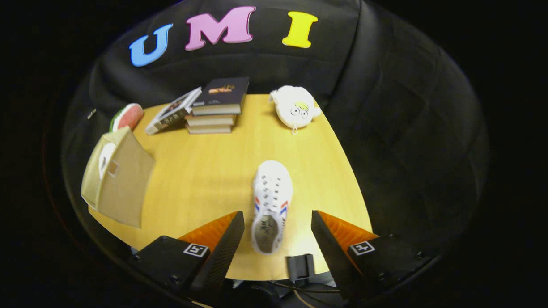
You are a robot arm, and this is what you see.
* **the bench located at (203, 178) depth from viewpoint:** 36 centimeters
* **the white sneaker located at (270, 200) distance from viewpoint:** 26 centimeters
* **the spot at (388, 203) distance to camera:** 55 centimeters
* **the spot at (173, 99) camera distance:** 67 centimeters
